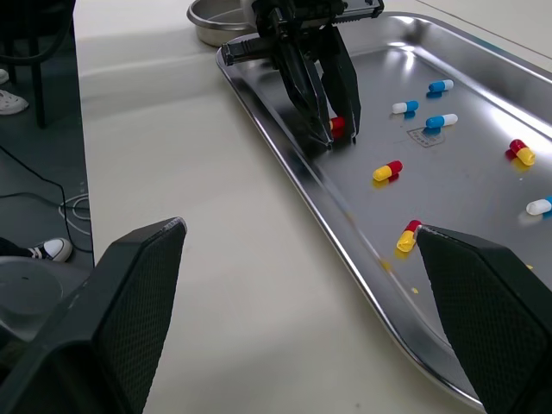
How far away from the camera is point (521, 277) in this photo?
2.64 inches

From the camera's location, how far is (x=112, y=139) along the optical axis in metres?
0.227

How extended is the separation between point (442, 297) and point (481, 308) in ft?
0.059

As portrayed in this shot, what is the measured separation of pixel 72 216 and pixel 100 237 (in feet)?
3.781

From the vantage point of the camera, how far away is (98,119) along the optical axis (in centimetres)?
24.4

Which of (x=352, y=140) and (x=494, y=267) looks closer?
(x=494, y=267)

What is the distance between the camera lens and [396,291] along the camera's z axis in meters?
0.125

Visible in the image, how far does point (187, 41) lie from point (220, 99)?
0.124 metres

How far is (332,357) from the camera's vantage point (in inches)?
4.99

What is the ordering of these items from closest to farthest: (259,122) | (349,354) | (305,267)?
(349,354)
(305,267)
(259,122)

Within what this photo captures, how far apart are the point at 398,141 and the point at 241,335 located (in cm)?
16.2

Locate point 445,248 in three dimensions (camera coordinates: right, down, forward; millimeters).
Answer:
(44, 10, 87)

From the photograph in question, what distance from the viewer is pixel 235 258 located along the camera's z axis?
0.158 m

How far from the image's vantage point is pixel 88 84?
0.279 m

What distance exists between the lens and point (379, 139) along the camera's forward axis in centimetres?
22.4

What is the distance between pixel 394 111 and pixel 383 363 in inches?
7.17

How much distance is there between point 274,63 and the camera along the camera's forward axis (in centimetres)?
23.6

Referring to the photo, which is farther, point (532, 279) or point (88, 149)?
point (88, 149)

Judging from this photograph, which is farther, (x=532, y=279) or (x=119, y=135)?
(x=119, y=135)

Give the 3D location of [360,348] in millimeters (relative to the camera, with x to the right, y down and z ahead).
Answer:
(33, 54, 129)

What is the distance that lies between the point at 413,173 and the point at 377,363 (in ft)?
0.392

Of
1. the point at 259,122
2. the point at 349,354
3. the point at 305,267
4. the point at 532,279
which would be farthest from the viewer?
the point at 259,122

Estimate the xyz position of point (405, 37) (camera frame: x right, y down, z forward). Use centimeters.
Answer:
(12.4, -16.3, 31.6)
